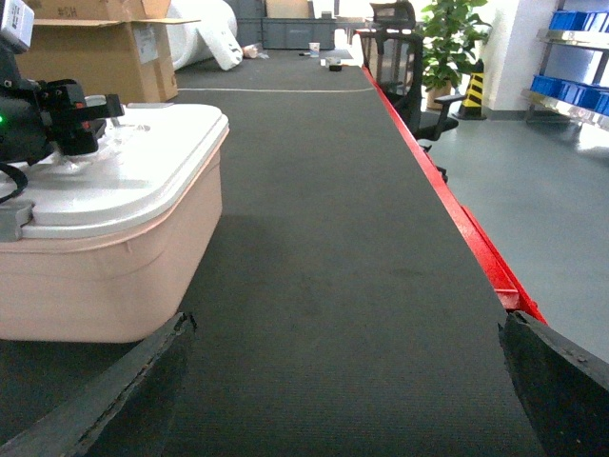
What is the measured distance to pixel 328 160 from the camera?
83.1cm

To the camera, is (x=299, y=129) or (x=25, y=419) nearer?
(x=25, y=419)

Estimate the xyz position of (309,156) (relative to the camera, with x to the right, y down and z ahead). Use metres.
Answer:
(-0.003, -0.181, 0.849)

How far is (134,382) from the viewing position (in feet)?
0.249

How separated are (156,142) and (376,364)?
1.028 ft

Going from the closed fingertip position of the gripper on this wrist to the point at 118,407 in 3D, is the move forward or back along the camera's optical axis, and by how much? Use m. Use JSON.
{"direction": "back", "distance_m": 0.030}

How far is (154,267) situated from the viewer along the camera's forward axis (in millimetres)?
330

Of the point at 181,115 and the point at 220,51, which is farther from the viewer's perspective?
the point at 220,51

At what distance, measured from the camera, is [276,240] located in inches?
21.37

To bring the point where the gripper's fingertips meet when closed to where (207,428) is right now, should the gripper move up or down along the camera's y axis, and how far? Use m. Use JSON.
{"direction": "down", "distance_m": 0.133}

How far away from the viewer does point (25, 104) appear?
0.292m

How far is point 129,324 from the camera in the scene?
1.125 ft

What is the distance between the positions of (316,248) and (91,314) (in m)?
0.283

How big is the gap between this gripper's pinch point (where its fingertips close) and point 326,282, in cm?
36.2

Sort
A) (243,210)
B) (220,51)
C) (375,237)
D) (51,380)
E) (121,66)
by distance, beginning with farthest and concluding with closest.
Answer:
(220,51) → (121,66) → (243,210) → (375,237) → (51,380)

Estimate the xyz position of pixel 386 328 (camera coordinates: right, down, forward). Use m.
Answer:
(0.079, 0.095, 0.396)

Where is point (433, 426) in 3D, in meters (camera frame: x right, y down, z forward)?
(0.100, 0.154, 0.310)

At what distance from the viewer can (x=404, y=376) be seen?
348mm

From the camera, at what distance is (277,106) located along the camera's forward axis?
4.169ft

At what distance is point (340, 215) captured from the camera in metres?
0.609

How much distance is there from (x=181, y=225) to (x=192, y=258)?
0.070 meters

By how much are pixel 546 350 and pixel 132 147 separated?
15.58 inches

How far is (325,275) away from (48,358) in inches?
11.77

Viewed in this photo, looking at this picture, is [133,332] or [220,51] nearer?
[133,332]

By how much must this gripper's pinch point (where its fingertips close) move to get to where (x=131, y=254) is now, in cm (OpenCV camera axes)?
(-15.0, -1.0, 19.8)

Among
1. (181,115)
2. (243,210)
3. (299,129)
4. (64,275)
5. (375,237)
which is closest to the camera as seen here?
(64,275)

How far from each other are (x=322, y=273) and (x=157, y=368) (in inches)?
15.53
